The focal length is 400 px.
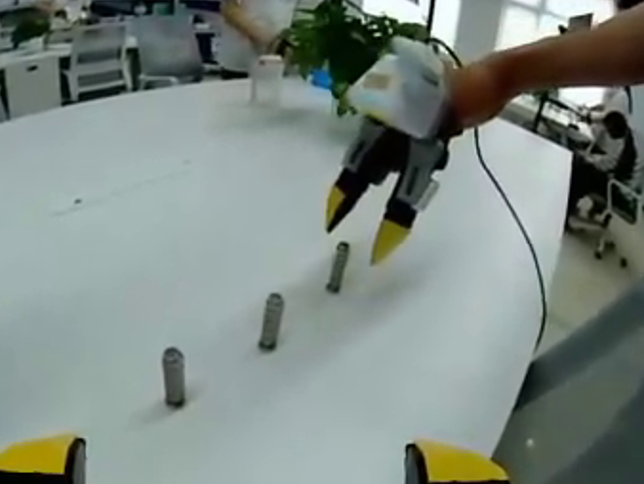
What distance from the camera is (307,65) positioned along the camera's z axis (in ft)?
2.936

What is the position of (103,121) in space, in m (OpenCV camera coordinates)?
(-0.507, -0.298, 0.828)

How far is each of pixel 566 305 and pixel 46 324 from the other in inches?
91.68

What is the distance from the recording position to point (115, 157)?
64.9 centimetres

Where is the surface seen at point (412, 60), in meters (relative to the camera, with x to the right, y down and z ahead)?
(0.074, -0.140, 0.285)

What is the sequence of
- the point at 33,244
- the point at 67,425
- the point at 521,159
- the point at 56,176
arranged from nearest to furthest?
the point at 67,425 → the point at 33,244 → the point at 56,176 → the point at 521,159

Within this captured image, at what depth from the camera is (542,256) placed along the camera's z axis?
61.0 centimetres

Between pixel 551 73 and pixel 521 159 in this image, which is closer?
pixel 551 73

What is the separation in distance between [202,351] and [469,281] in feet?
1.133

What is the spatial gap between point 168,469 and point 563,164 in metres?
1.525

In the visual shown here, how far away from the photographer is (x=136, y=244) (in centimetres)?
43.8

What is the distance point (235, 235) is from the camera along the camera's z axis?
491mm

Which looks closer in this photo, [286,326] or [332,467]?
[332,467]

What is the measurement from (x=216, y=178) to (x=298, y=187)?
133 mm

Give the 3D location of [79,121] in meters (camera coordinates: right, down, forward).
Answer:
(-0.576, -0.306, 0.819)

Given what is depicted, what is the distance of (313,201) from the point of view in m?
0.612

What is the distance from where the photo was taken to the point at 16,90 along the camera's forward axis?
6.775ft

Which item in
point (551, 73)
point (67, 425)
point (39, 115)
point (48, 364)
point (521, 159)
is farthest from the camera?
point (521, 159)

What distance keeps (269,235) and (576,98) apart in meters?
2.945

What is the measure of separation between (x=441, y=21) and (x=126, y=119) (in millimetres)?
5466

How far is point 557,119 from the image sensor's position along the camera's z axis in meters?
2.656

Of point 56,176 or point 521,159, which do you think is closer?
point 56,176

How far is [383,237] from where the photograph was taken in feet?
1.235
